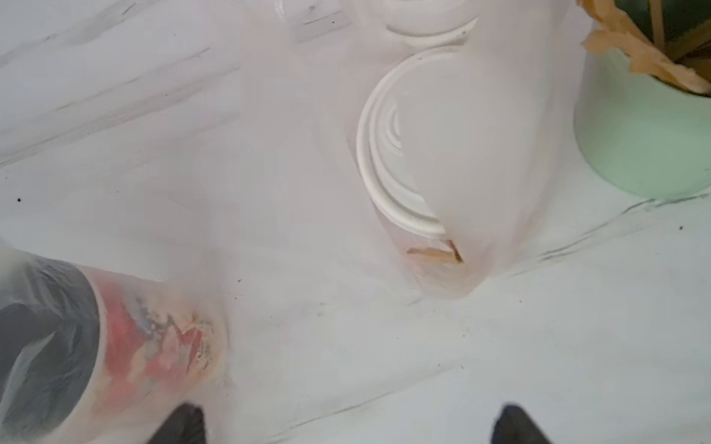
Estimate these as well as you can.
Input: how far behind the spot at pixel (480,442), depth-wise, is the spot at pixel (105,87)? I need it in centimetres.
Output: 17.3
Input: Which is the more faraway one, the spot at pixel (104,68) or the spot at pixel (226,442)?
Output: spot at pixel (104,68)
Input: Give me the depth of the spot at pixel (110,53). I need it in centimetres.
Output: 55.2
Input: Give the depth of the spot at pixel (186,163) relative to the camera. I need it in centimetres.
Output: 48.9
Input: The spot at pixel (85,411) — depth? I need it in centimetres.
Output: 28.7
